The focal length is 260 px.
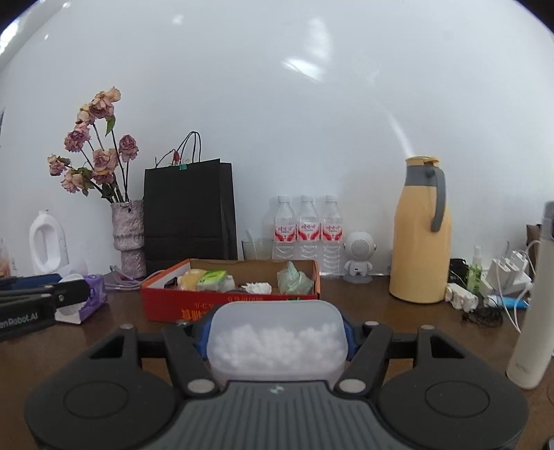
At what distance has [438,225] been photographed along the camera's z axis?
1.402ft

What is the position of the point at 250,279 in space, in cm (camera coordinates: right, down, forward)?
(-6.8, 7.4, 62.5)

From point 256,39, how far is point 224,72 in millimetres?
155

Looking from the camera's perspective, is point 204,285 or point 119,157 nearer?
point 204,285

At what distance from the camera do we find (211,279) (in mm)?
512

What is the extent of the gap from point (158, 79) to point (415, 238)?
0.911 m

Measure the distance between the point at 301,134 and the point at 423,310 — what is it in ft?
1.775

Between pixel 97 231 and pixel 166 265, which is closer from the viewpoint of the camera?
pixel 166 265

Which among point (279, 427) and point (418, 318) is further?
point (418, 318)

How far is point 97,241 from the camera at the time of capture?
0.817 m

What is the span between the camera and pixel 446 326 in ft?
1.231

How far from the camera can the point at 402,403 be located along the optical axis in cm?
4.7

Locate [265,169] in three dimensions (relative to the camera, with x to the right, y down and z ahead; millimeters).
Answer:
(-36, -224, 695)

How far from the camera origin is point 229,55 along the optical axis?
2.076 ft

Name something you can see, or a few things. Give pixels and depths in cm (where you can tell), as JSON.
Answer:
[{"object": "tall white bottle", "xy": [533, 312]}, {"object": "green packet", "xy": [213, 277], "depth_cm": 52.1}, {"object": "yellow thermos", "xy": [421, 232], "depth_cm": 46.5}, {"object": "pale green bag", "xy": [294, 280], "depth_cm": 54.0}]

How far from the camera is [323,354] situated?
0.278ft

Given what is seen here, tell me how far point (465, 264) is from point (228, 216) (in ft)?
2.233

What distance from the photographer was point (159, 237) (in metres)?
0.661
